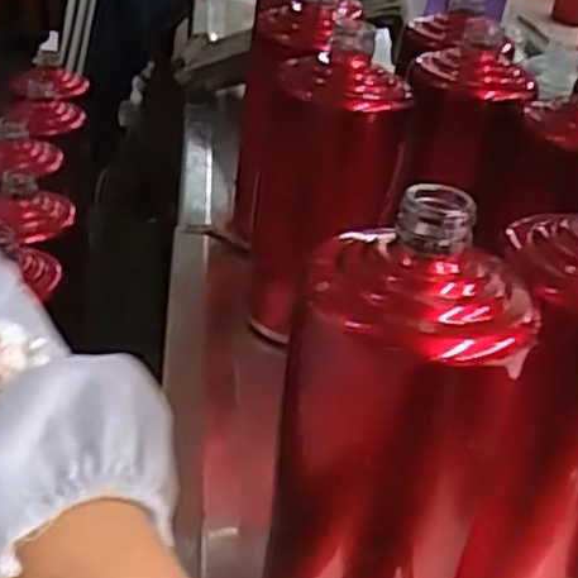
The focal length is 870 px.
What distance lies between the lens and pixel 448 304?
0.281 m

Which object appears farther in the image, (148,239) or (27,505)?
(148,239)

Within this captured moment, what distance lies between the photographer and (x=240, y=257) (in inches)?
26.02

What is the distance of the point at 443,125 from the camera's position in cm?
55.7

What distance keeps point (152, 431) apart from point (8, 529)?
7.0 cm

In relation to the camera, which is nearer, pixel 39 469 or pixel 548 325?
pixel 39 469

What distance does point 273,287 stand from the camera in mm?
569

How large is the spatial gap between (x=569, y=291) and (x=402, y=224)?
74 mm

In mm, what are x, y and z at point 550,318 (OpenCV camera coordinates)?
(96, 11, 321)

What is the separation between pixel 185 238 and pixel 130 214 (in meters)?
0.753

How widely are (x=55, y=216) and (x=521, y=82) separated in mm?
358

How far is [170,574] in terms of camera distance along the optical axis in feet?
0.842

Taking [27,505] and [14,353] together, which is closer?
[27,505]

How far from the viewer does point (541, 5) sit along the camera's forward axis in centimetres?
151.3

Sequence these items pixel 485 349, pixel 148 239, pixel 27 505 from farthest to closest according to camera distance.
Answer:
1. pixel 148 239
2. pixel 485 349
3. pixel 27 505

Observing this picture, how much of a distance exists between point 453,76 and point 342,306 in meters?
0.315

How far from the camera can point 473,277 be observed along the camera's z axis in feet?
0.962

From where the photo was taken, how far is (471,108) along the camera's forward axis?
1.777 feet

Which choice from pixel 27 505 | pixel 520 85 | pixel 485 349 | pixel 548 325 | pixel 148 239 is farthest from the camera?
pixel 148 239

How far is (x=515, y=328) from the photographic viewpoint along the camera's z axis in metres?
0.286

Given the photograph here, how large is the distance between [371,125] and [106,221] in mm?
794

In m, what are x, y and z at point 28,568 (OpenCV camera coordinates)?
(-0.072, 0.077, 0.243)

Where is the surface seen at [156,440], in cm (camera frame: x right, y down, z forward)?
(-4.5, 5.2, 29.9)
